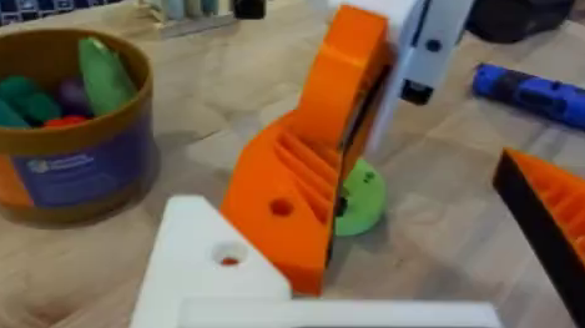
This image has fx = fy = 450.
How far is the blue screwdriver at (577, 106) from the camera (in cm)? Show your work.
Actual size ≈ 4.3 cm
Edges: (572, 125), (582, 89)
Size in pixels = √((582 - 572)² + (125 - 89)²) = 37 px
Depth = focal length · actual size / size in pixels = 450 · 4.3 / 37 = 52.3 cm
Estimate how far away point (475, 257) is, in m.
0.363
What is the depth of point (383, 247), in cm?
35.9
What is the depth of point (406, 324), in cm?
12.5
